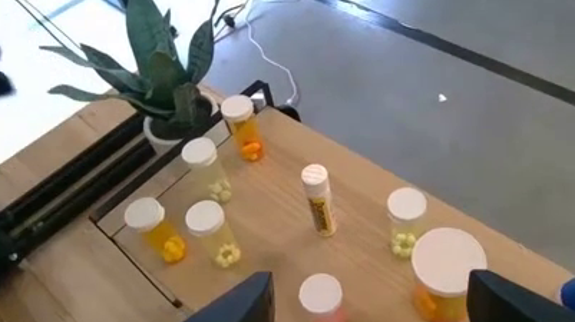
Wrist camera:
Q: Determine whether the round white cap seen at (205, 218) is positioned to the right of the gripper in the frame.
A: Nope.
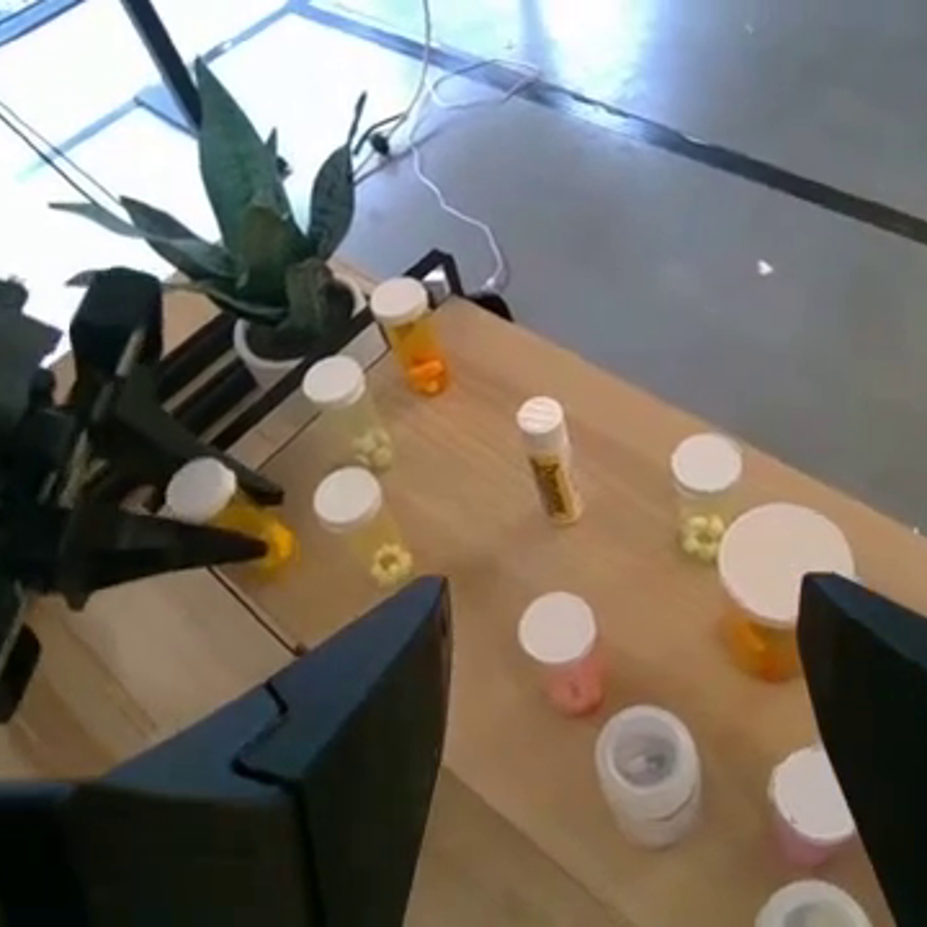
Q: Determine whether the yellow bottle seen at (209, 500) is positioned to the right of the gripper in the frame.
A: Nope.
